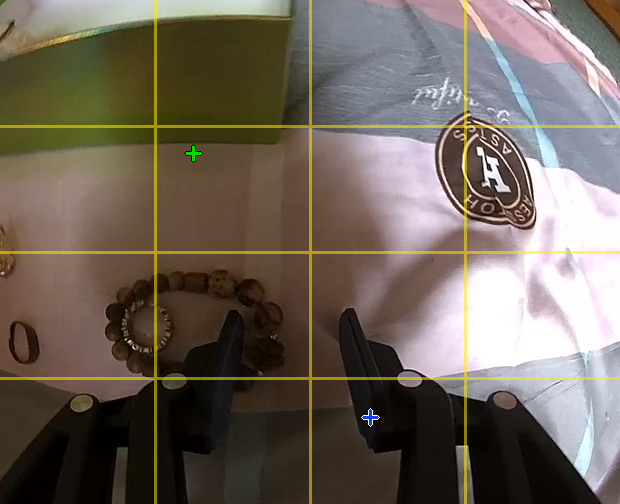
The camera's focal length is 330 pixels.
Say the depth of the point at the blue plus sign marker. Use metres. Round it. 0.07 m
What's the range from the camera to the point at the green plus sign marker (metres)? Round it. 0.14 m
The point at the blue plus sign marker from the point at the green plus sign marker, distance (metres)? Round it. 0.13 m
